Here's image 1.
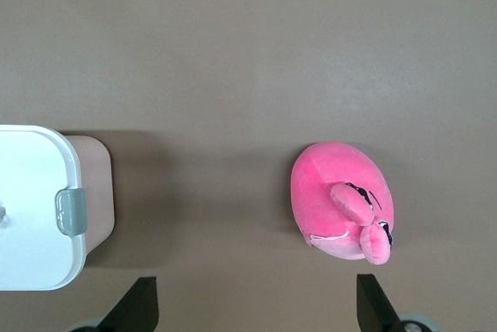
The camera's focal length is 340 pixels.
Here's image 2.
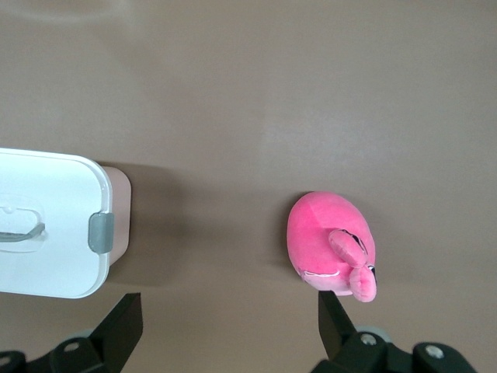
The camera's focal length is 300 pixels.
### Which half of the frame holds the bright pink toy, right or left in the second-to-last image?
right

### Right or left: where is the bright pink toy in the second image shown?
right

